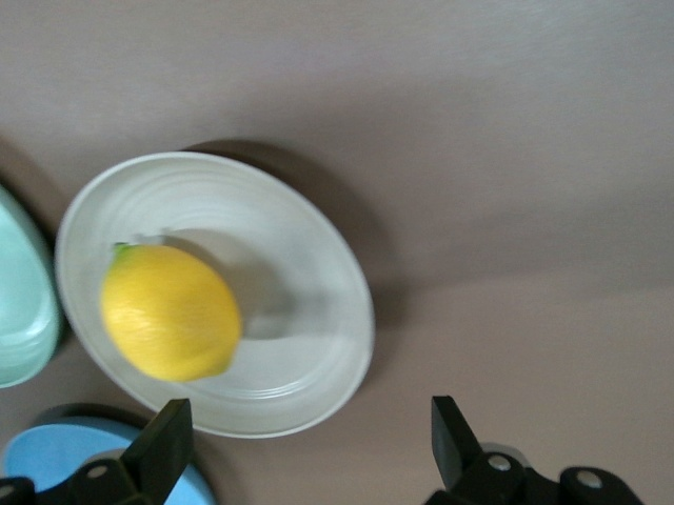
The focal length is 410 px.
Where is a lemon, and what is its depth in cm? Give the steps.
Location: (170, 310)
Endpoints: (171, 246), (171, 380)
Size in the image = 380 - 246 = 134 px
True size ≈ 7.6 cm
Depth = focal length * true size / size in the image = 410 * 7.6 / 134 = 23.3 cm
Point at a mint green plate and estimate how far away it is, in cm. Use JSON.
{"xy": [32, 323], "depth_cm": 29.0}
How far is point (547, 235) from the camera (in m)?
0.213
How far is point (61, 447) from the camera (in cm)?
34.5
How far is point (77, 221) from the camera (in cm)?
24.3
